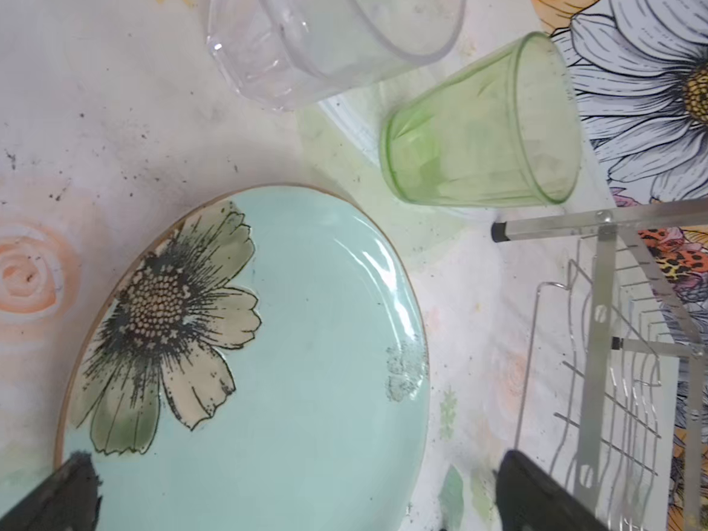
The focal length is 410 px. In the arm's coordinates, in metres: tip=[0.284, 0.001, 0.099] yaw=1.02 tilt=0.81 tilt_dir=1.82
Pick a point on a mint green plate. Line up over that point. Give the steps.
Mint green plate: pixel (247, 399)
Spot straight below the gripper: (161, 394)
Error right in the picture ~ 0.043 m
Error up in the picture ~ -0.010 m
Picture right, in the arm's axes = (cos(yaw), sin(yaw)) = (cos(1.02), sin(1.02)) = (0.523, 0.852)
Picture up, in the arm's axes = (-sin(yaw), cos(yaw)) = (-0.852, 0.523)
Move = error right * picture right + error up * picture up = 0.043 * (0.523, 0.852) + (-0.010) * (-0.852, 0.523) = (0.031, 0.031) m
Target = tip + move = (0.284, 0.001) + (0.031, 0.031) = (0.315, 0.032) m
Length of the move = sqrt(0.031**2 + 0.031**2) = 0.044 m
Lined up before the move (within 0.02 m)? 0.044 >= 0.02, so no
